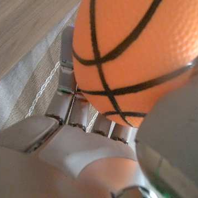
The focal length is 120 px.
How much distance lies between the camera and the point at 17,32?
0.254m

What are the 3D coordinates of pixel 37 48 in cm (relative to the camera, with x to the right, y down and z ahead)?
(-15.4, -11.7, 33.1)

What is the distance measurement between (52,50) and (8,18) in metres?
0.123

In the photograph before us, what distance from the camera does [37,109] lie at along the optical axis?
33.6 centimetres

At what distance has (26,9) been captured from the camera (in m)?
0.239

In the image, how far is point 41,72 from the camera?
335 mm

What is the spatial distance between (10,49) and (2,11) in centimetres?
7.3

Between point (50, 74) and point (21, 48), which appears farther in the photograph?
point (50, 74)

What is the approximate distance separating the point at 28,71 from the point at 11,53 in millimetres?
59

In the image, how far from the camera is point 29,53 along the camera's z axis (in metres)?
0.326

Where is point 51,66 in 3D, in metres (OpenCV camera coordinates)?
(-0.123, -0.079, 0.341)

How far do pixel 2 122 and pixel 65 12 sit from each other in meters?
0.301

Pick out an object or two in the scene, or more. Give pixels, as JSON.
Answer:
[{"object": "ball", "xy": [142, 52]}]

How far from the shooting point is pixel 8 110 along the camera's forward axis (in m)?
0.319

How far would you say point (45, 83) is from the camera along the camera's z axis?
0.338m

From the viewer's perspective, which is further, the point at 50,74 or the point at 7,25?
the point at 50,74

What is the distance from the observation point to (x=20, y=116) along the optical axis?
0.327 m
